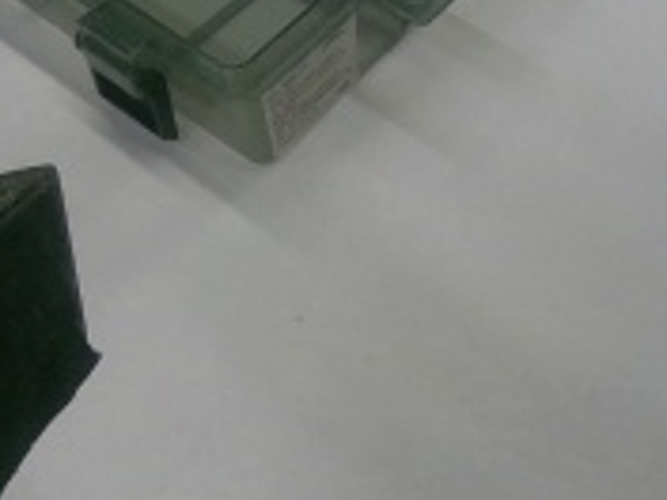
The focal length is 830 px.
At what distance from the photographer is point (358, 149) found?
224 millimetres

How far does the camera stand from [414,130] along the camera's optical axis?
0.225 metres

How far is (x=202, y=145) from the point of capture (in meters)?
0.229

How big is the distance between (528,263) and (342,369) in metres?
0.053

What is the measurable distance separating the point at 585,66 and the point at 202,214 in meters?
0.116

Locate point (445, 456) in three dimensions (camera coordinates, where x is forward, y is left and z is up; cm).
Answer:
(18.2, -2.5, -4.5)

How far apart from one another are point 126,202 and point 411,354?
8.5 cm

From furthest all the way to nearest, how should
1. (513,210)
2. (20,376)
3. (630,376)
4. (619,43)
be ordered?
(619,43) > (513,210) > (630,376) > (20,376)

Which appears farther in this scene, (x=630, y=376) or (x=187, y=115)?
(x=187, y=115)

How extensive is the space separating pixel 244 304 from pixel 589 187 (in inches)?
3.67

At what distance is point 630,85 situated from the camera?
0.739 ft

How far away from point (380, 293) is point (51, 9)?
127 millimetres

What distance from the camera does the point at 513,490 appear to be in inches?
6.94

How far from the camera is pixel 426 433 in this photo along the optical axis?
0.185m

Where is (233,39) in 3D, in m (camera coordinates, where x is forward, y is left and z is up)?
(0.244, 0.029, 0.062)

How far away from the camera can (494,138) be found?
0.221 m

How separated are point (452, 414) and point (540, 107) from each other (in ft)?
0.299

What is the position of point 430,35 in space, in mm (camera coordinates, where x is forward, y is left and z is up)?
(241, -29, 64)

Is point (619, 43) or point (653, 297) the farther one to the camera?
point (619, 43)

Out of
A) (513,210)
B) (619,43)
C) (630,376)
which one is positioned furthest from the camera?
(619,43)

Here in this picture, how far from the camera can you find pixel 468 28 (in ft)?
0.792

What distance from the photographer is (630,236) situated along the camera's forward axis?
20.2cm

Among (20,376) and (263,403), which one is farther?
(263,403)
